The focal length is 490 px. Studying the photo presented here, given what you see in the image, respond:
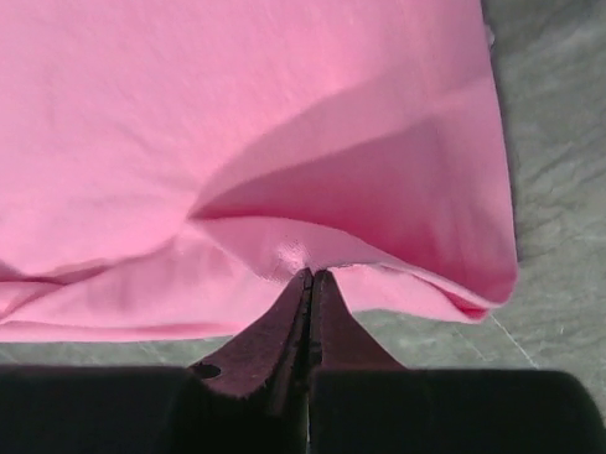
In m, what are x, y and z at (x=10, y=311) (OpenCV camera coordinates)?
(-0.187, 0.054, 0.322)

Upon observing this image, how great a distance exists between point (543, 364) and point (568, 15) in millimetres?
197

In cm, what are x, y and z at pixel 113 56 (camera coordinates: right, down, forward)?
(-6.9, -6.2, 17.9)

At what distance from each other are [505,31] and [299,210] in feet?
0.344

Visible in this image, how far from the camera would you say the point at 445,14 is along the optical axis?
13.7 cm

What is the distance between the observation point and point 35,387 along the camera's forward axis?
34 millimetres

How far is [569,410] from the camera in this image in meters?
0.031

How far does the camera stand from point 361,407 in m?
0.032

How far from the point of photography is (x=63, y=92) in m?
0.198

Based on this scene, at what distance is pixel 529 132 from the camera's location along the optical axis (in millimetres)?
160

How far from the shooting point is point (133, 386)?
0.034 meters

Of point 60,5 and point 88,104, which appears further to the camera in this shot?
point 88,104

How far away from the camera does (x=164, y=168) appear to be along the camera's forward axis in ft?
0.703

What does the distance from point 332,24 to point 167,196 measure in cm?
11.6

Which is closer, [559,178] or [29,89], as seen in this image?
[559,178]

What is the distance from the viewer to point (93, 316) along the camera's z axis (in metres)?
0.295

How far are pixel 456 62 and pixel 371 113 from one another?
34 mm

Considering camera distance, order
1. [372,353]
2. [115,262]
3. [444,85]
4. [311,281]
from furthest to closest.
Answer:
[115,262], [444,85], [311,281], [372,353]

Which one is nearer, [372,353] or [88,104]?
[372,353]

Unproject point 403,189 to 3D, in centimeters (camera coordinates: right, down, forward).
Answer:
(3.9, -1.4, 18.7)

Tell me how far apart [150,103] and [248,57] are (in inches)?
1.91

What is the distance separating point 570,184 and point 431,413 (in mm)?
167

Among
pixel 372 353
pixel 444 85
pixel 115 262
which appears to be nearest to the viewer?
pixel 372 353
